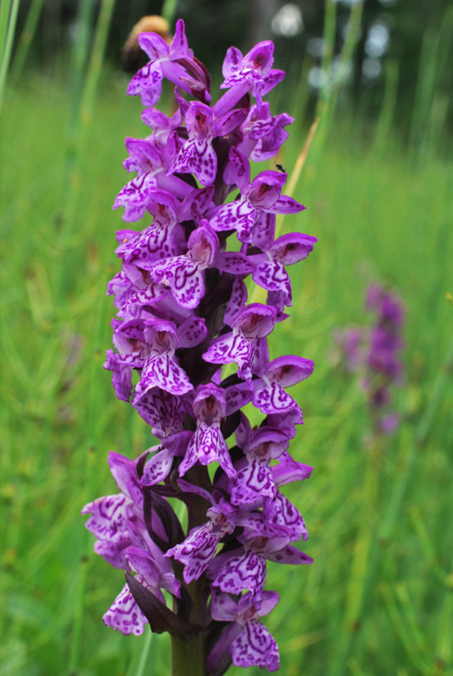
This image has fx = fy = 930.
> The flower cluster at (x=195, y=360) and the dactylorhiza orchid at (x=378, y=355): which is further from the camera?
The dactylorhiza orchid
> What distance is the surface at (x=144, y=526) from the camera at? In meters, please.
0.216 m
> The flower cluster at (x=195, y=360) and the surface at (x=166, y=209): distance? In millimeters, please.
35 mm
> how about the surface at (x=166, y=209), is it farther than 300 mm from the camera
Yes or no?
No
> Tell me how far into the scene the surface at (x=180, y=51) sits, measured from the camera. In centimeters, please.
21.9 cm
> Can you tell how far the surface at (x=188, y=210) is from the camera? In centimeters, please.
21.0 cm
